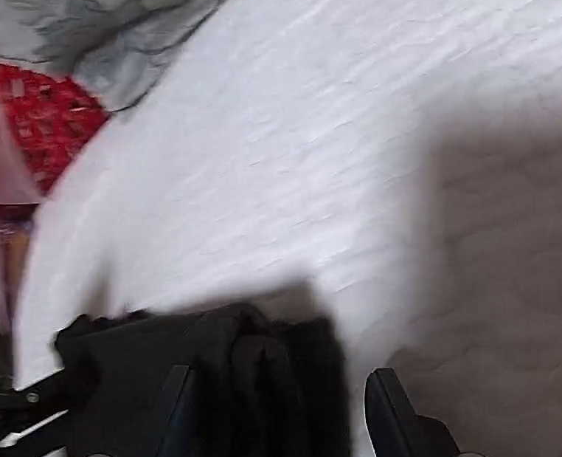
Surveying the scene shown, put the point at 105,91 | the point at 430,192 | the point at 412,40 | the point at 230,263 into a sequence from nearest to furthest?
the point at 430,192, the point at 412,40, the point at 230,263, the point at 105,91

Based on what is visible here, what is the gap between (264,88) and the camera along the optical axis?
0.230 m

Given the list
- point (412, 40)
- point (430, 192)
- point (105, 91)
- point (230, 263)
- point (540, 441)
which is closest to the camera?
point (540, 441)

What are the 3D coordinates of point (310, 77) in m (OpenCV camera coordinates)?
(0.014, -0.071, 0.203)

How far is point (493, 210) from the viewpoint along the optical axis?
0.393 ft

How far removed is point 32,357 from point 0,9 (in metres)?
0.418

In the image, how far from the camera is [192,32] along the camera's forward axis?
0.393 meters

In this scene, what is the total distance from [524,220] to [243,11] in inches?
10.13

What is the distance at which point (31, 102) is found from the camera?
1.965ft

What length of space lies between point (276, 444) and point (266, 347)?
0.031 m

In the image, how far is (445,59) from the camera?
146mm

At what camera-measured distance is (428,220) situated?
13.5 cm

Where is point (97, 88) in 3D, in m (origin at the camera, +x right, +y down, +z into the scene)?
(-0.205, -0.160, 0.466)

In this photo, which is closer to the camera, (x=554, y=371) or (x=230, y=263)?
(x=554, y=371)

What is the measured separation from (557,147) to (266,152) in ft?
0.436

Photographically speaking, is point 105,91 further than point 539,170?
Yes

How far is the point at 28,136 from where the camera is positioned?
657 mm

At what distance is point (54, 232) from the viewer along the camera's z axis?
23.32 inches

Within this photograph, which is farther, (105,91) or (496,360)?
(105,91)

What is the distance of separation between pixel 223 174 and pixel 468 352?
0.521 feet

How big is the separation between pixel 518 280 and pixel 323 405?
74 millimetres

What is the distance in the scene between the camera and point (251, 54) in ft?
0.843

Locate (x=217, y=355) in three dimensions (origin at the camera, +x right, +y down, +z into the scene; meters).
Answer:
(-0.020, 0.040, 0.140)
